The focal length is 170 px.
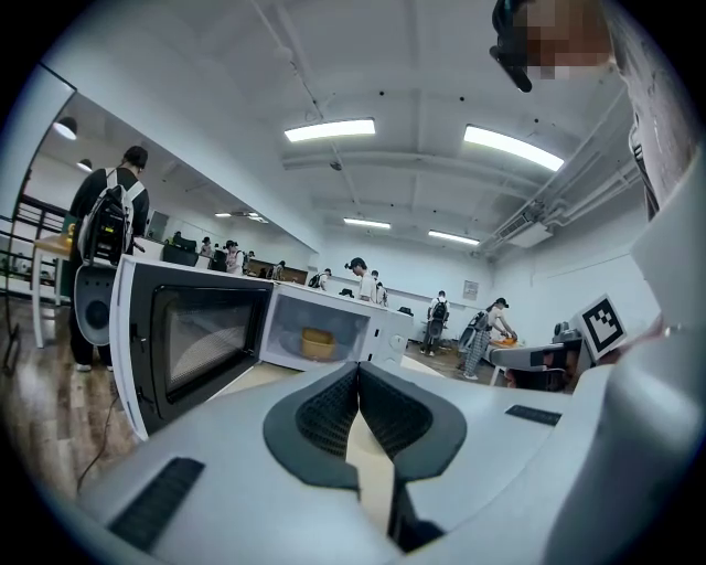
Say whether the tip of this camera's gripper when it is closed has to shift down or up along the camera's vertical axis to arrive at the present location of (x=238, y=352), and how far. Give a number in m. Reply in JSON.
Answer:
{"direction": "down", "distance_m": 0.120}

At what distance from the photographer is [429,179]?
2733mm

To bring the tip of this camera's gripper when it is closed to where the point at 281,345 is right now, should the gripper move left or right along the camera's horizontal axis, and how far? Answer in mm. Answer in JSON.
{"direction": "left", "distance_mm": 242}

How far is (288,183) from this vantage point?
10.975 ft

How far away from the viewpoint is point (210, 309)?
222 millimetres

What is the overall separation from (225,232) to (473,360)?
6569 millimetres

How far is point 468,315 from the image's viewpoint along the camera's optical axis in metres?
4.359

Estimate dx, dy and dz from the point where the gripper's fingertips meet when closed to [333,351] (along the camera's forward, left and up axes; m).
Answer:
(0.398, 0.076, -0.175)

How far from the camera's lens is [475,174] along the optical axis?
2191 mm

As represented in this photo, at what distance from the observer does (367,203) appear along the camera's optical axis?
4025mm

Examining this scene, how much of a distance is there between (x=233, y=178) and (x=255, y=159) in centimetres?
57.8

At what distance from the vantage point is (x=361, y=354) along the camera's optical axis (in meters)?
0.475

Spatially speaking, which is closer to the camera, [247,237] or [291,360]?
[291,360]

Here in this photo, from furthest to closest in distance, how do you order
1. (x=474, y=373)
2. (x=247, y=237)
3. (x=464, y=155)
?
(x=247, y=237), (x=474, y=373), (x=464, y=155)

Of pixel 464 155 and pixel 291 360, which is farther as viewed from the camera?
pixel 464 155

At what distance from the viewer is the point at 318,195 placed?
4113 mm

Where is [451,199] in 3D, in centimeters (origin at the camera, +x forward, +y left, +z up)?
(303.0, -204.4, 171.6)

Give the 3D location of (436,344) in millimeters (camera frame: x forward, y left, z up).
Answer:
(3682, -1984, -1578)

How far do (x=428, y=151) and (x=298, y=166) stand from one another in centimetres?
252.8

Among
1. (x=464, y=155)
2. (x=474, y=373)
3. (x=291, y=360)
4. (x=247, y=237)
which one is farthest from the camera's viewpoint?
(x=247, y=237)

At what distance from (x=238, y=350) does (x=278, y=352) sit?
13.1cm

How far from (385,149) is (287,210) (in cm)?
250.4

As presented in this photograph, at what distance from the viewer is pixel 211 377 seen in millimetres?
226

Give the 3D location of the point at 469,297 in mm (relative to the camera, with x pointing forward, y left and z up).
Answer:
(4444, -3453, -518)

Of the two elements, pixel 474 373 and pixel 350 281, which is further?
pixel 350 281

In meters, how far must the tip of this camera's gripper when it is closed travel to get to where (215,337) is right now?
0.305

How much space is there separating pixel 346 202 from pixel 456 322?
15.092ft
